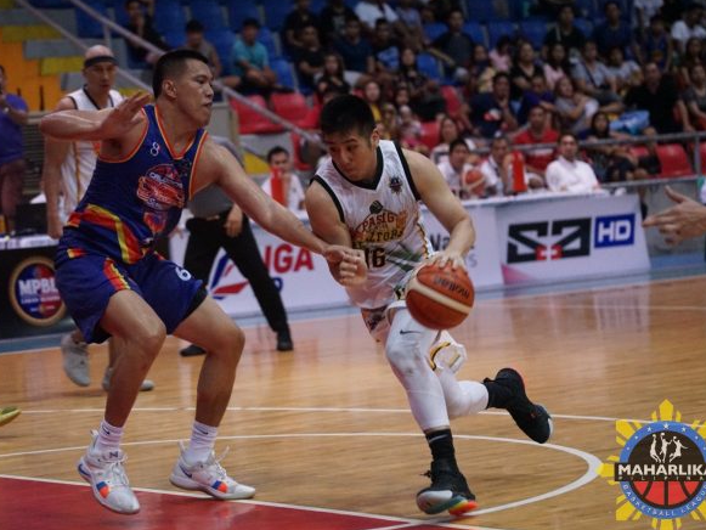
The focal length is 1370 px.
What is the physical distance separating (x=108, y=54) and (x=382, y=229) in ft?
11.2

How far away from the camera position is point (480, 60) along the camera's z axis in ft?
66.9

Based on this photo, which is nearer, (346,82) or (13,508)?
(13,508)

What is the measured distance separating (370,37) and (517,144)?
2.91 metres

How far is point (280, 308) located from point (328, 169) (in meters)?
5.65

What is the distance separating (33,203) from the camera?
1384 cm

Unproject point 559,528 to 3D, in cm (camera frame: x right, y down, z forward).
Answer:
(71, 90, 470)

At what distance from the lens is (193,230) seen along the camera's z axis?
11.4 meters

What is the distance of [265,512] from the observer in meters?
5.32

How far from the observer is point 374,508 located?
5257mm

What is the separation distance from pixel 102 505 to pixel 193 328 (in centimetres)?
84

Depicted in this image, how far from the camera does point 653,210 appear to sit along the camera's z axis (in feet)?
61.2

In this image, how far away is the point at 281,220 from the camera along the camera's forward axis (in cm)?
566

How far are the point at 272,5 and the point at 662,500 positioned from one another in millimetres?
16436

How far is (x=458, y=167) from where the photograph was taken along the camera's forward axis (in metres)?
16.1

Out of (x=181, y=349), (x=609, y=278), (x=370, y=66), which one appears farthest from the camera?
(x=370, y=66)

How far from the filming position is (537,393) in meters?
8.09

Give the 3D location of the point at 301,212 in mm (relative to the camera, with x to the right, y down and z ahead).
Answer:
(-559, -579, 15034)

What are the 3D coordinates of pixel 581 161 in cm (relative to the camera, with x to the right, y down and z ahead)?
(298, -136, 1798)

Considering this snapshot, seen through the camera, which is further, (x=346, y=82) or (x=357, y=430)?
(x=346, y=82)

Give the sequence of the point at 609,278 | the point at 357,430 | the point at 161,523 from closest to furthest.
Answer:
1. the point at 161,523
2. the point at 357,430
3. the point at 609,278

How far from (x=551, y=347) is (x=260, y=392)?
246 centimetres
